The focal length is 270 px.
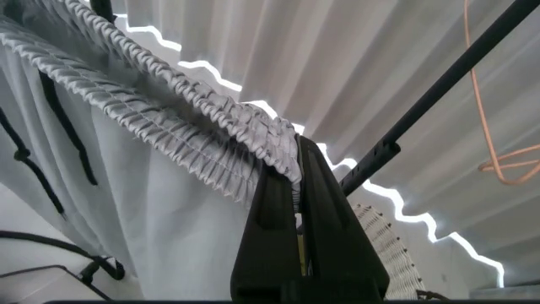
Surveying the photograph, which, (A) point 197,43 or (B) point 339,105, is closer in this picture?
(B) point 339,105

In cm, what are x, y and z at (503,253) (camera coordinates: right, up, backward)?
(108.2, -46.7, -123.3)

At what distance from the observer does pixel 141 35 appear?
1.552m

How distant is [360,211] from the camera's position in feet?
2.536

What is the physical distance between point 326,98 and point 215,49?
2.100 ft

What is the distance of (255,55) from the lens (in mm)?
1276

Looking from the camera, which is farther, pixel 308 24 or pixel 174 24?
pixel 174 24

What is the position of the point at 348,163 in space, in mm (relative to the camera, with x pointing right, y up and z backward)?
(403, -56, -1376)

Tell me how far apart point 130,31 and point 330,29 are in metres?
1.166

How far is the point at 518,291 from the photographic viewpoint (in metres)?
1.074

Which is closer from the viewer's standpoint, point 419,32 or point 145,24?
point 419,32

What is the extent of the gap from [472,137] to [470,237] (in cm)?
56.9

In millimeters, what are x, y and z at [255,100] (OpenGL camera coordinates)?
(-69, 275, -1441)

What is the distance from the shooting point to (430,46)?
898mm

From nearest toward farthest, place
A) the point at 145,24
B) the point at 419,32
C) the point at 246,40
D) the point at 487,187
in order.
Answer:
the point at 419,32
the point at 487,187
the point at 246,40
the point at 145,24

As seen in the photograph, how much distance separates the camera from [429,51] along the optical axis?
0.908m

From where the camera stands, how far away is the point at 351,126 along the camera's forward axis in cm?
123.0

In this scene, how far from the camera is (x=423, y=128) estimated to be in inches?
42.41

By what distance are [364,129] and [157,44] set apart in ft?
4.009

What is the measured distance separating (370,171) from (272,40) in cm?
88.3

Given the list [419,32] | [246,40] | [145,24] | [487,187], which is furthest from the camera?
[145,24]

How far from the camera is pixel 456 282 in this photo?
120.9cm

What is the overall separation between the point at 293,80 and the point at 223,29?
0.427m
